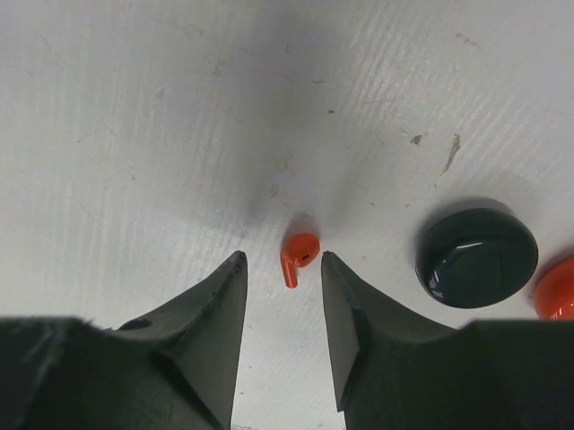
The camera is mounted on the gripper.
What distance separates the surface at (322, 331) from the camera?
7.7 in
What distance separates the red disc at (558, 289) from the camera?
6.3 in
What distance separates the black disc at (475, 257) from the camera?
5.6 in
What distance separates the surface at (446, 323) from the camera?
7.5 in
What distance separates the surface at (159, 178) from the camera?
5.7 in
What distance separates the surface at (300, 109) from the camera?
5.1 in
